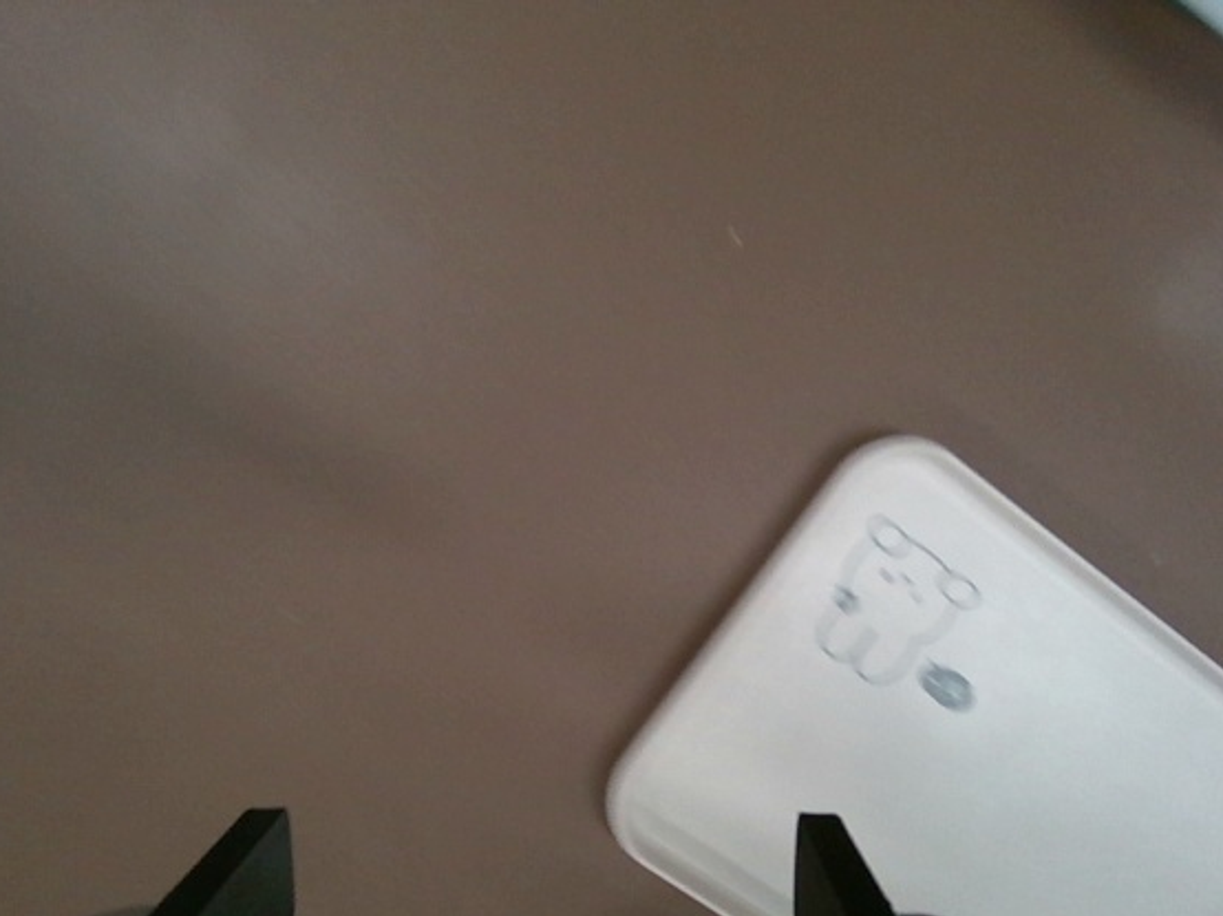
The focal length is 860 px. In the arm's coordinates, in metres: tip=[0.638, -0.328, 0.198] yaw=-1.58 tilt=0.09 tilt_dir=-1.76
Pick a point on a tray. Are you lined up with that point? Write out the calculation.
Tray: at (1054, 751)
Spot straight below the gripper: (531, 635)
Error right in the picture ≈ 0.236 m
Error up in the picture ≈ -0.061 m
Picture right, in the arm's axes = (cos(yaw), sin(yaw)) = (cos(-1.58), sin(-1.58)) = (-0.009, -1.000)
Picture up, in the arm's axes = (-sin(yaw), cos(yaw)) = (1.000, -0.009)
Move = error right × picture right + error up × picture up = 0.236 × (-0.009, -1.000) + (-0.061) × (1.000, -0.009) = (-0.063, -0.235) m
Goal = tip + move = (0.638, -0.328) + (-0.063, -0.235) = (0.575, -0.563) m
Distance to move = √((-0.063)² + (-0.235)²) = 0.243 m
Lined up (within 0.02 m)? 0.243 ≥ 0.02, so no
